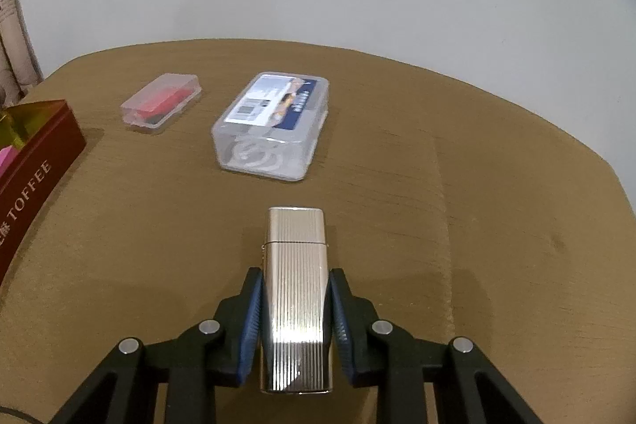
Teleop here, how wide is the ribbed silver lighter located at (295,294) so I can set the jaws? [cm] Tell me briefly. The true width of the ribbed silver lighter located at (295,294) is 2.5 cm.
